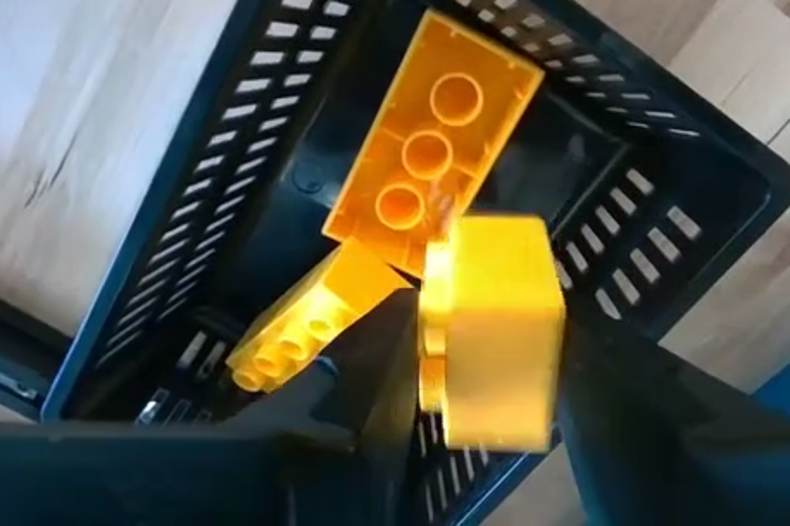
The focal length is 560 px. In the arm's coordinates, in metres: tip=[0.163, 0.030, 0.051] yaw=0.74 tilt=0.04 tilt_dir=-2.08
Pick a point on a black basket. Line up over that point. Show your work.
Black basket: pixel (228, 164)
Going straight down, the gripper lands at: (490, 318)
Gap right in the picture ≈ -0.063 m
Gap up in the picture ≈ 0.021 m
Picture right, in the arm's axes = (cos(yaw), sin(yaw)) = (cos(0.74), sin(0.74)) = (0.738, 0.674)
Picture up, in the arm's axes = (-sin(yaw), cos(yaw)) = (-0.674, 0.738)
Move = gap right × picture right + gap up × picture up = -0.063 × (0.738, 0.674) + 0.021 × (-0.674, 0.738) = (-0.061, -0.027) m
New position = tip + move = (0.163, 0.030) + (-0.061, -0.027) = (0.102, 0.003) m
Distance to move = √((-0.061)² + (-0.027)²) = 0.067 m
Lined up before moving (within 0.02 m)? 0.067 ≥ 0.02, so no
